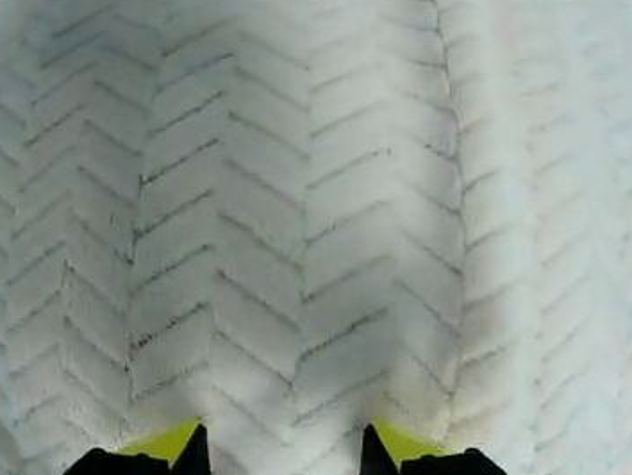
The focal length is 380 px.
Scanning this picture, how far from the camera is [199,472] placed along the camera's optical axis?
8.1 cm

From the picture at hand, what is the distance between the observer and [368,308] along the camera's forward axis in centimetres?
10.7

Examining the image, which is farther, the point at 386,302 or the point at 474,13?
the point at 474,13

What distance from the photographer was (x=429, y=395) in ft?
0.337

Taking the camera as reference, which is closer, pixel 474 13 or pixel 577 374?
pixel 577 374

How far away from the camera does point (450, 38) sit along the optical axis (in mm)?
126

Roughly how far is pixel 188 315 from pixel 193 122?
63 mm

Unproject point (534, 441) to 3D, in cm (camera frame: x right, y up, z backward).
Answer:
(8.0, -6.8, -10.2)

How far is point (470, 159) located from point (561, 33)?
10.8 cm

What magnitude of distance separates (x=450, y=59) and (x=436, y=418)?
125 millimetres

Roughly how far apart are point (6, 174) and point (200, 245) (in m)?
0.091

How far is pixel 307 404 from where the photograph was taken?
0.329 feet

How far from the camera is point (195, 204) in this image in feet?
0.366

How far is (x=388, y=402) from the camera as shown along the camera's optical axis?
0.102 metres

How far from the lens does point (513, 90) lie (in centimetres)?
12.5

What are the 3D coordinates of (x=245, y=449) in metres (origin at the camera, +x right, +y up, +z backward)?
(-0.020, -0.062, -0.096)
